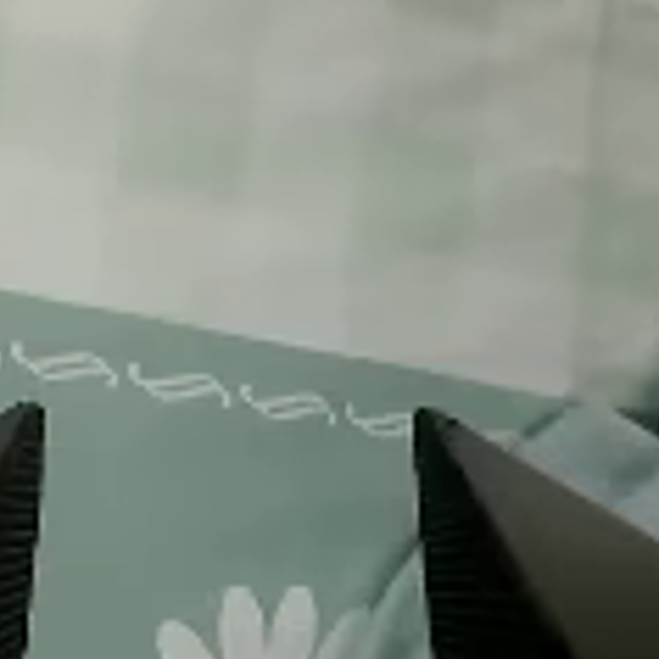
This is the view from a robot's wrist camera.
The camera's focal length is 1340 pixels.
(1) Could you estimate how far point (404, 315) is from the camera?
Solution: 42.5 cm.
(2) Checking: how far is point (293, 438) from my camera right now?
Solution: 40.6 cm.
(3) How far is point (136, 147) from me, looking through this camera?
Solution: 40.0 cm.
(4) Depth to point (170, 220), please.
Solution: 40.1 cm.
